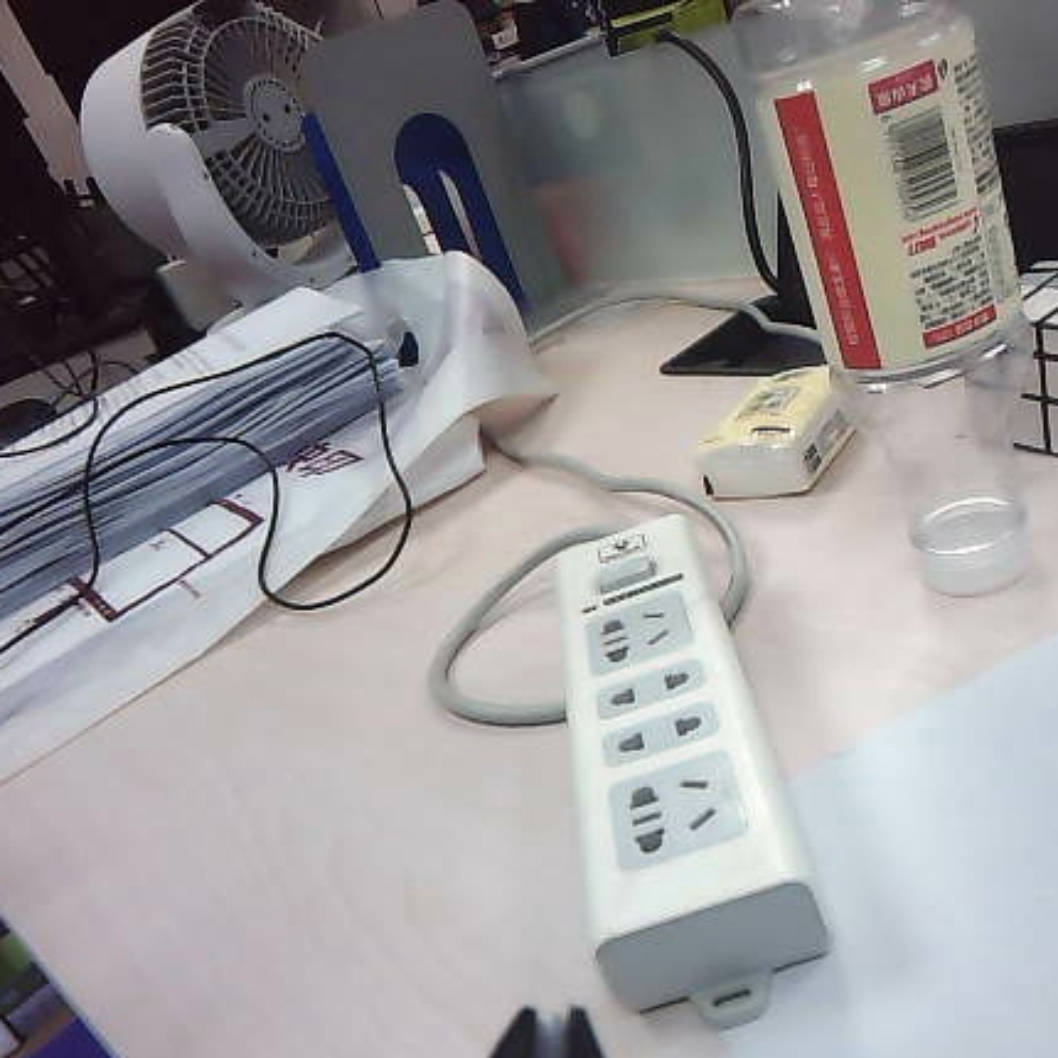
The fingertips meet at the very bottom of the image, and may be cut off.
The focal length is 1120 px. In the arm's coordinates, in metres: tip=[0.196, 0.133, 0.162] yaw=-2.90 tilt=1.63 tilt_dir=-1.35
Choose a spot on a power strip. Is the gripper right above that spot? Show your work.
Power strip: pixel (668, 756)
Spot straight below the gripper: below the picture
Gap right in the picture ~ -0.026 m
Gap up in the picture ~ 0.187 m
Picture right, in the arm's axes = (cos(yaw), sin(yaw)) = (cos(-2.90), sin(-2.90)) = (-0.971, -0.239)
Picture up, in the arm's axes = (-sin(yaw), cos(yaw)) = (0.239, -0.971)
Move = gap right * picture right + gap up * picture up = -0.026 * (-0.971, -0.239) + 0.187 * (0.239, -0.971) = (0.070, -0.175) m
Goal = tip + move = (0.196, 0.133) + (0.070, -0.175) = (0.266, -0.042) m
Distance to move = sqrt(0.070**2 + (-0.175)**2) = 0.188 m
Lined up (within 0.02 m)? 0.188 >= 0.02, so no
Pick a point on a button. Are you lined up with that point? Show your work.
Button: pixel (626, 567)
Spot straight below the gripper: below the picture
Gap right in the picture ~ -0.039 m
Gap up in the picture ~ 0.293 m
Picture right, in the arm's axes = (cos(yaw), sin(yaw)) = (cos(-2.90), sin(-2.90)) = (-0.971, -0.239)
Picture up, in the arm's axes = (-sin(yaw), cos(yaw)) = (0.239, -0.971)
Move = gap right * picture right + gap up * picture up = -0.039 * (-0.971, -0.239) + 0.293 * (0.239, -0.971) = (0.108, -0.275) m
Goal = tip + move = (0.196, 0.133) + (0.108, -0.275) = (0.304, -0.142) m
Distance to move = sqrt(0.108**2 + (-0.275)**2) = 0.295 m
Lined up (within 0.02 m)? 0.295 >= 0.02, so no
